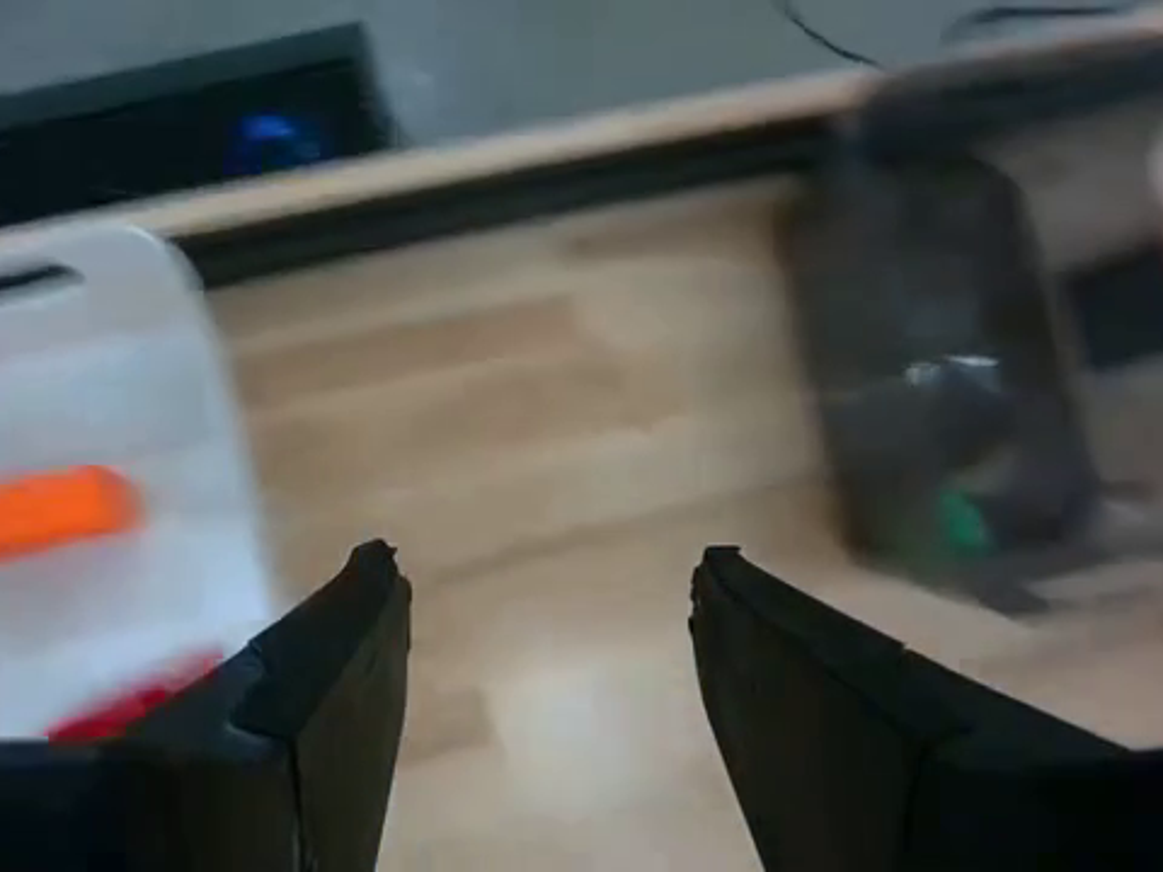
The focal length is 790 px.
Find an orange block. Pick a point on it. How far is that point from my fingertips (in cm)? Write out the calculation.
Where the fingertips would meet: pixel (554, 581), depth: about 11.0 cm
Orange block: pixel (8, 519), depth: about 27.5 cm
Ahead = object depth - fingertip depth = 27.5 - 11.0 = 16.5 cm
Right of the fingertips: about -17.7 cm
Down from the fingertips: about 0.8 cm
Total distance = sqrt(ahead^2 + right^2 + down^2) = sqrt(16.5^2 + (-17.7)^2 + 0.8^2) = 24.2 cm
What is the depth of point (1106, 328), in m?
0.33
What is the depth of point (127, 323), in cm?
30.7
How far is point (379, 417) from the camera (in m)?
0.33
